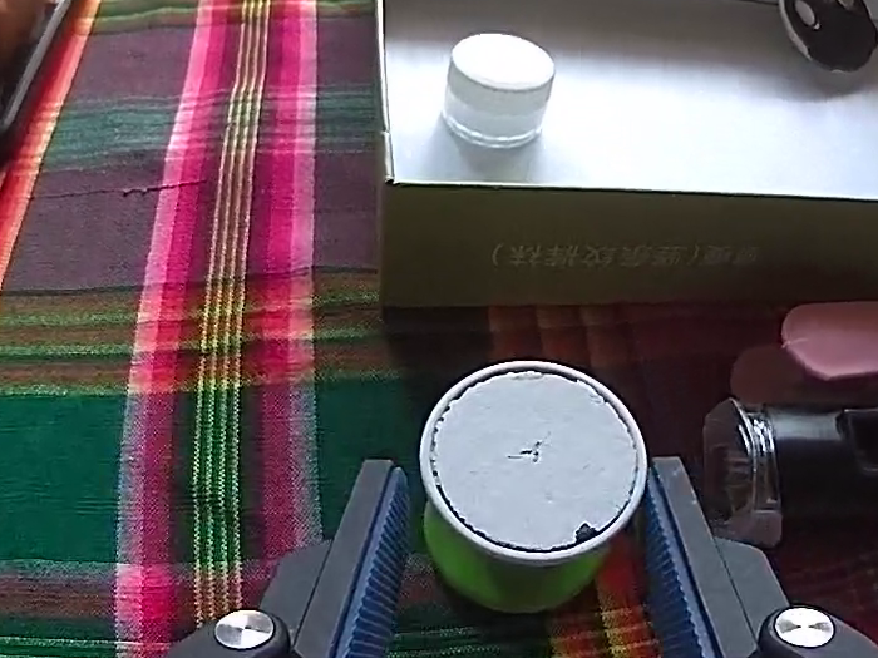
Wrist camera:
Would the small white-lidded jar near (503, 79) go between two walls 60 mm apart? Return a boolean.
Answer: true
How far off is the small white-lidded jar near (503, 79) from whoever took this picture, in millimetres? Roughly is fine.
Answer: Around 184 mm.
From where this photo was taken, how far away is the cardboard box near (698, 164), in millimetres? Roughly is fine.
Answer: Close to 206 mm.
